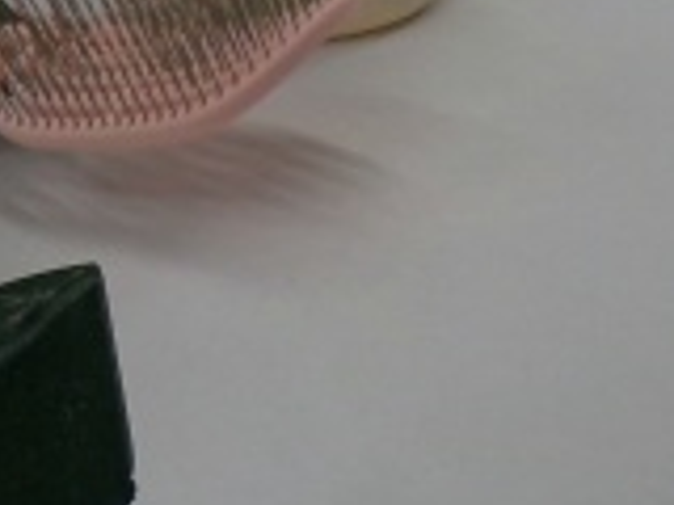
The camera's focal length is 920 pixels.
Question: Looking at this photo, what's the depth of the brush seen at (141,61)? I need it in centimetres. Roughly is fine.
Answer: Looks like 28 centimetres.

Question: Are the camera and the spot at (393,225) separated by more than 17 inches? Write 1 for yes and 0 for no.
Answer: 0

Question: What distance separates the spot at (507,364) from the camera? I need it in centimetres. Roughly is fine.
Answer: 20 centimetres from the camera.

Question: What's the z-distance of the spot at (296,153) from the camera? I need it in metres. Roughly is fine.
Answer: It's 0.30 metres away.

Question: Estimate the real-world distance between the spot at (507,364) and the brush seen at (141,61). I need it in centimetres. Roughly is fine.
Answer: About 14 centimetres.

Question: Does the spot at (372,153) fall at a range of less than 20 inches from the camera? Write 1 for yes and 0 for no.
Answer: 1

